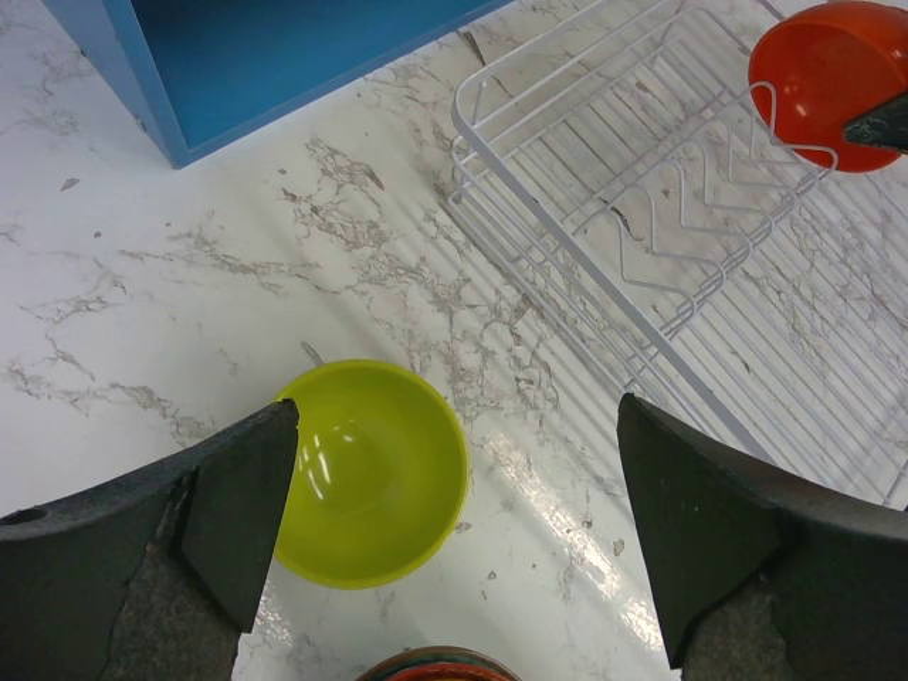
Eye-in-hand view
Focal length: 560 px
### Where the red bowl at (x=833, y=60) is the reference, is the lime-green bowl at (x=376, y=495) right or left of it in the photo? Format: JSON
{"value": "left"}

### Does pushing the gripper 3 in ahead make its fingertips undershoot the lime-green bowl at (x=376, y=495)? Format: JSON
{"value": false}

